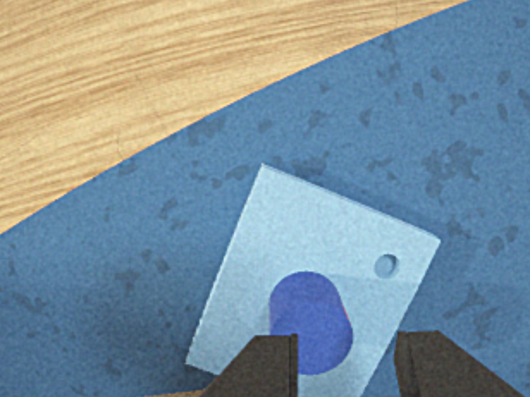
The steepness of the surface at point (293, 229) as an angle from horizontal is 0°.
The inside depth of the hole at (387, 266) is 0.6 centimeters.
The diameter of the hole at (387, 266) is 0.9 centimeters.
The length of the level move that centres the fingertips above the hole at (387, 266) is 2.2 centimeters.
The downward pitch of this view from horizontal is 79°.
